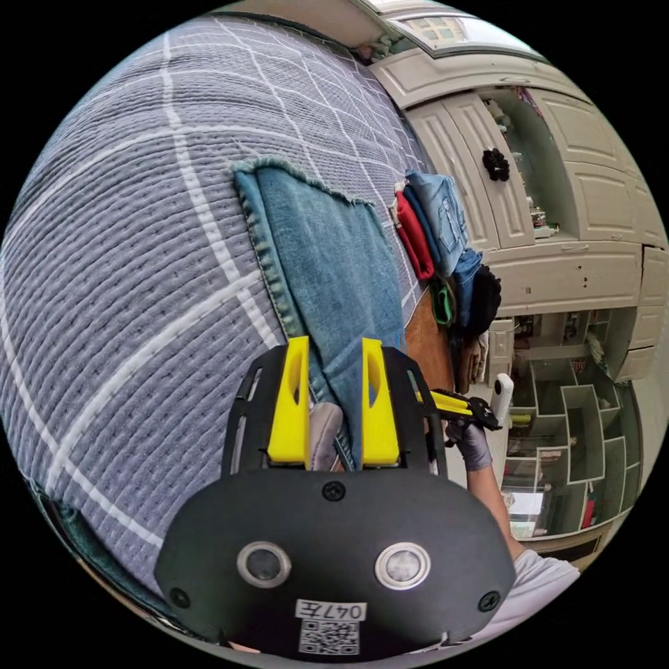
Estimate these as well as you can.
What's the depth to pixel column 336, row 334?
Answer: 329 mm
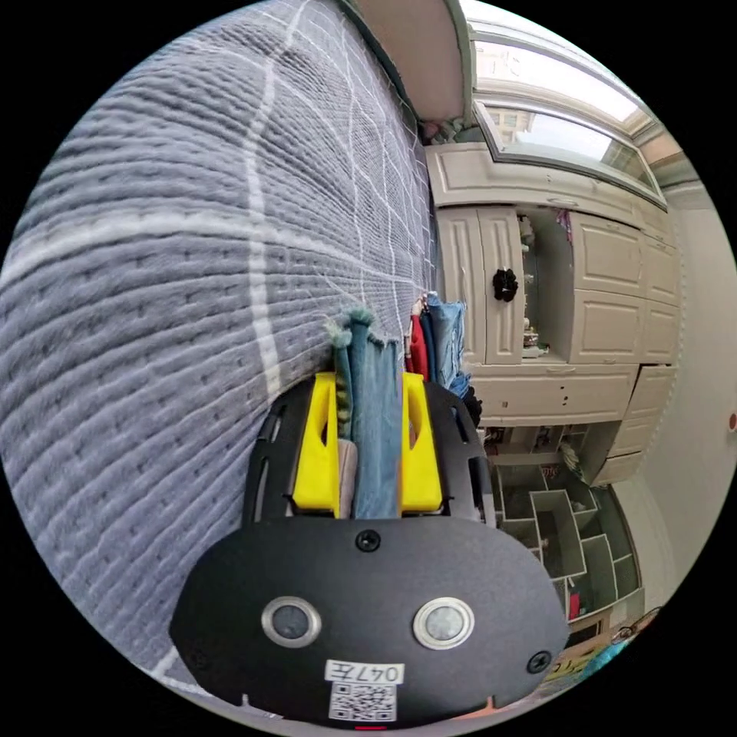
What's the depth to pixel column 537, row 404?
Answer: 1986 mm
